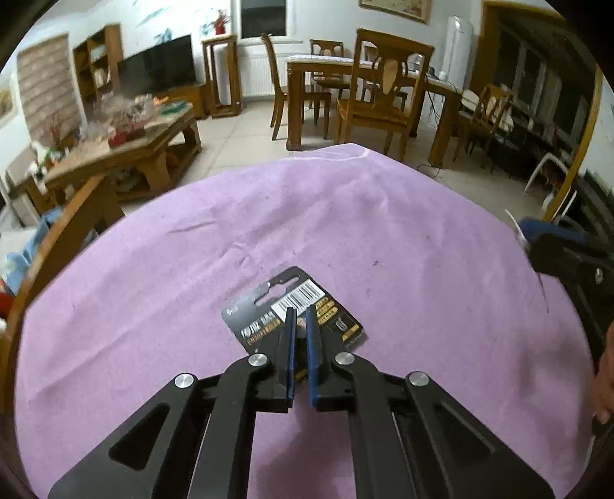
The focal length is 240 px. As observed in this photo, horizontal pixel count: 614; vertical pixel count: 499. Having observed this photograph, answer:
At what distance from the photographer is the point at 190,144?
1.751 meters

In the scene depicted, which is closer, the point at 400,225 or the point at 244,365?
the point at 244,365

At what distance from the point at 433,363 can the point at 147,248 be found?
0.746ft

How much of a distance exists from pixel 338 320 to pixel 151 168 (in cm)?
155.0

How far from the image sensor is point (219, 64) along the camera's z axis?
7.014ft

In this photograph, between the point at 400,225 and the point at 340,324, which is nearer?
the point at 340,324

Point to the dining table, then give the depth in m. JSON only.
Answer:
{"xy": [307, 63], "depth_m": 1.219}

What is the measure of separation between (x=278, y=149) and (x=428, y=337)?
199.9cm

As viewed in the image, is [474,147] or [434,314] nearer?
[434,314]

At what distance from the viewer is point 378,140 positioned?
2073mm

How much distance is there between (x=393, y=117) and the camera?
1196 millimetres

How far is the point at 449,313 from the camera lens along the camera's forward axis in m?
0.144

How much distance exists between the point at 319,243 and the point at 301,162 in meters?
0.116

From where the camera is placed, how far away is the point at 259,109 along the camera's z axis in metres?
2.630

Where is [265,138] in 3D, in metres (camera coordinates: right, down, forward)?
(-0.340, -1.113, 2.004)

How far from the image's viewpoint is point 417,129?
2427 millimetres

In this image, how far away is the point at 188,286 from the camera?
0.496 ft

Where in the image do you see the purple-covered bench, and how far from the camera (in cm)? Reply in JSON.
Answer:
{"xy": [383, 230], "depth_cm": 19.4}

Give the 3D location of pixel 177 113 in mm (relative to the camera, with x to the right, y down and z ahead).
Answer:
(-924, -1078, 1351)
